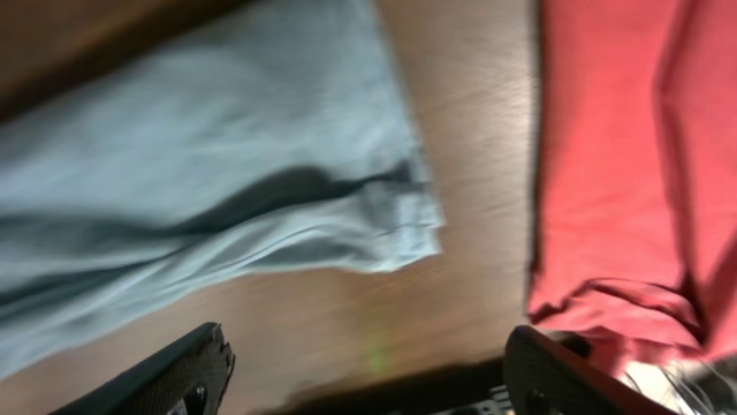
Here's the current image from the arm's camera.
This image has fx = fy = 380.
[request] What is the full left/right, up/down, forward/back move of the jaws toward the fabric at (223, 166) (mm)?
[reply] Left: 65mm / up: 17mm / forward: 89mm.
[request] On which side, left or right, of the fingers is the red garment at (636, 280)?
[reply] Right.
[request] would 62mm of forward travel leave the gripper short of the red garment at (636, 280)
[reply] Yes.
